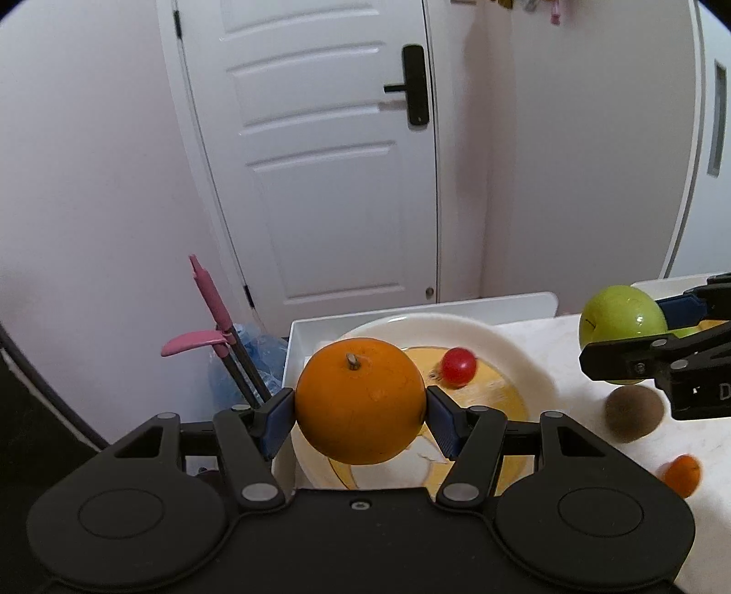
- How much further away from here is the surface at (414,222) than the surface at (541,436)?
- 1088 millimetres behind.
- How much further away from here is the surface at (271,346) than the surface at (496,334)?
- 588 millimetres behind.
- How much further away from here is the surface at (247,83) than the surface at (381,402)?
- 703 millimetres behind.
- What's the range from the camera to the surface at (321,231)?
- The surface at (321,231) sits about 1175 millimetres away.
